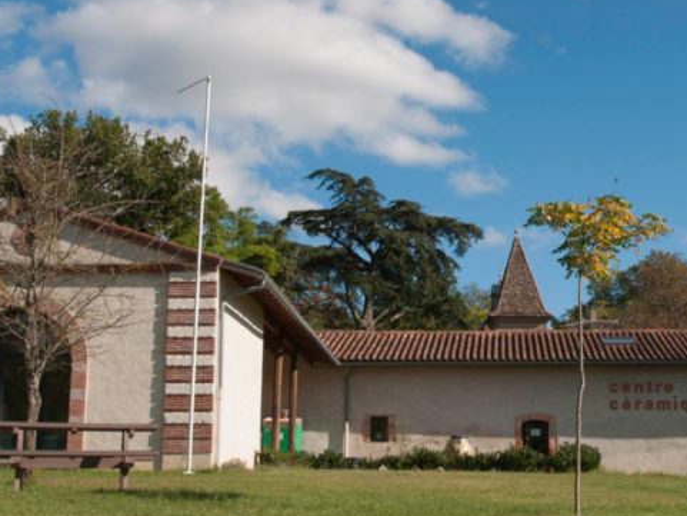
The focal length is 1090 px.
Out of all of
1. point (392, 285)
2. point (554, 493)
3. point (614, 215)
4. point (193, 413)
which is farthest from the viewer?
point (392, 285)

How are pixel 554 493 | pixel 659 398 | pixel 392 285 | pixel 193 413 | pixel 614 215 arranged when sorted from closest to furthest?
pixel 614 215
pixel 554 493
pixel 193 413
pixel 659 398
pixel 392 285

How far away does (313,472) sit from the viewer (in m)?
23.5

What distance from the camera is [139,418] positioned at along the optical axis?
78.3 feet

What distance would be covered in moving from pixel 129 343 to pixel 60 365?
1.91 meters

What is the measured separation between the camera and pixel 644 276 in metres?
57.7

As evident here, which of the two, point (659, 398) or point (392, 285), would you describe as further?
point (392, 285)

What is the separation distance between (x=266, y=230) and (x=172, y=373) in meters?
26.3

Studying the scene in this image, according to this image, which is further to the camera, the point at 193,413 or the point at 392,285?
the point at 392,285

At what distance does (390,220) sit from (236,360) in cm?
2385

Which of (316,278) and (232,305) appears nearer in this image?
(232,305)

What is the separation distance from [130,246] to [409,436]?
10.9 m

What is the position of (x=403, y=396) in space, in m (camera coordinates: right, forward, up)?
(1.75, 31.53, -3.97)

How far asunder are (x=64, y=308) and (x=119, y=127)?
1936cm

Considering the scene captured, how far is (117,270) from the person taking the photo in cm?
2412

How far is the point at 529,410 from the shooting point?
101 feet

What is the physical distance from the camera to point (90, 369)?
24.0 metres

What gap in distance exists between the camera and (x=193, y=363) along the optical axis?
2317 centimetres

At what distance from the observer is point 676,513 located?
13441 millimetres

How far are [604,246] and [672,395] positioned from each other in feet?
57.6

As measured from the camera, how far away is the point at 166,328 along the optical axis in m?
23.7

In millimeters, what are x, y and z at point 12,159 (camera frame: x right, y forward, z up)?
(-7680, 26796, 2333)

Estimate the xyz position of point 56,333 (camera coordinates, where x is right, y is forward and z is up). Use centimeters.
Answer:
(-582, 2349, -154)
